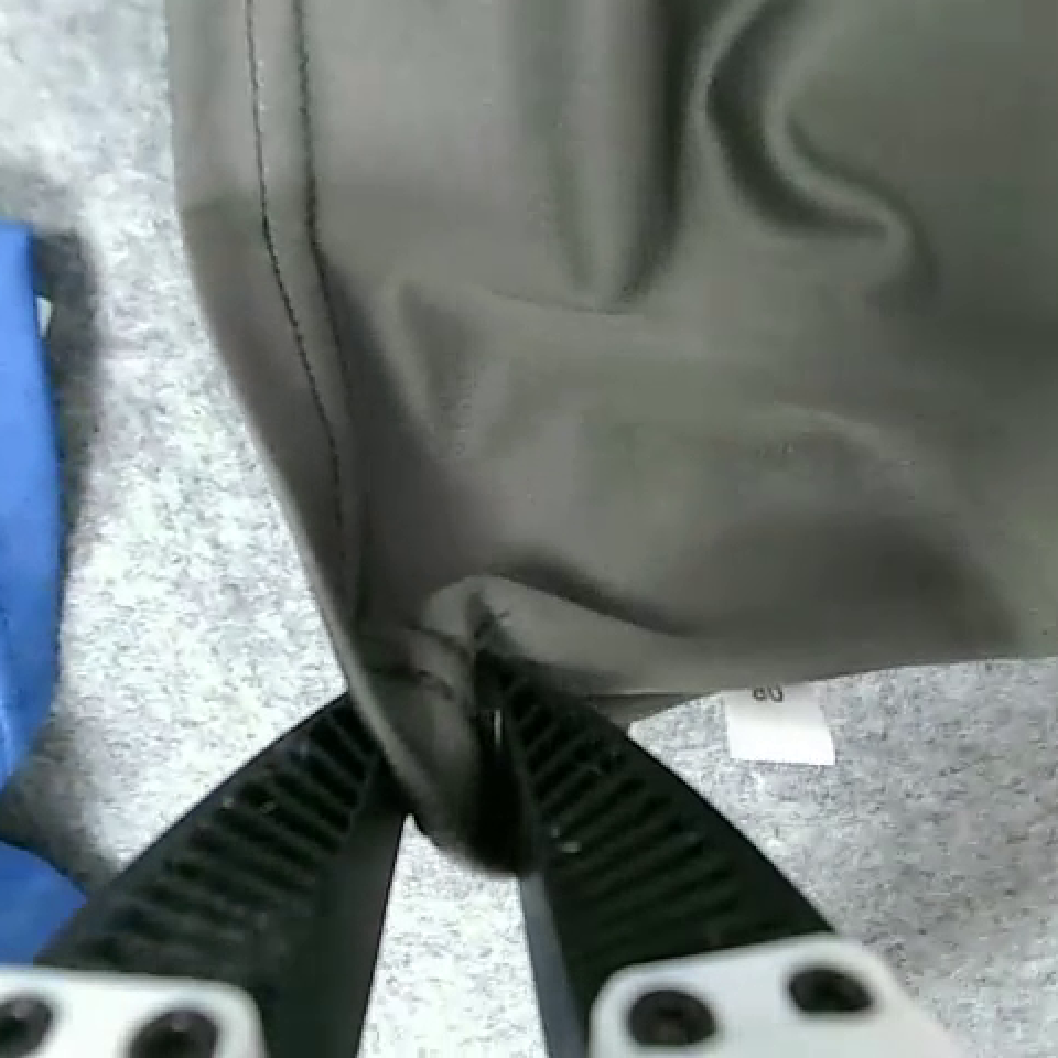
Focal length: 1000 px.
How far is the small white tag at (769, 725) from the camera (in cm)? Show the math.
Real span ≈ 2.1 cm
Edge pixels: (726, 725), (825, 725)
Apparent span = 825 - 726 = 99 px
Depth = focal length · real span / apparent span = 1000 · 2.1 / 99 = 21.2 cm
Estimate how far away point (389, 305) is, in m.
0.14
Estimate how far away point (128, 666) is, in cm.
19.6
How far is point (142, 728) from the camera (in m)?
0.20
